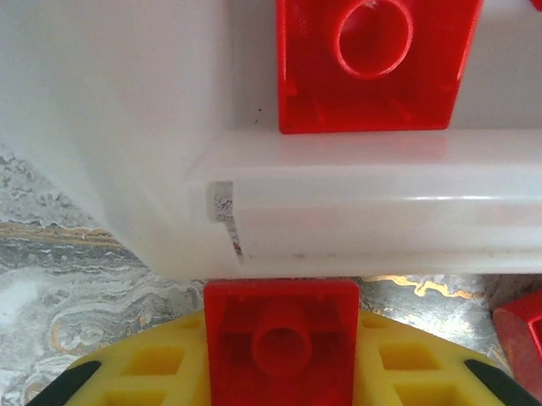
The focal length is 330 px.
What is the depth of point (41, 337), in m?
0.095
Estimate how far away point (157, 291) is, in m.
0.092
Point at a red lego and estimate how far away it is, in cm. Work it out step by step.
Location: (281, 336)
Endpoints: (207, 342), (355, 342)
Size in the image = 355 − 207 = 148 px
Real size ≈ 3.0 cm
Distance = focal length × real size / size in the image = 330 × 3.0 / 148 = 6.7 cm
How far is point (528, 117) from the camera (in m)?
0.083
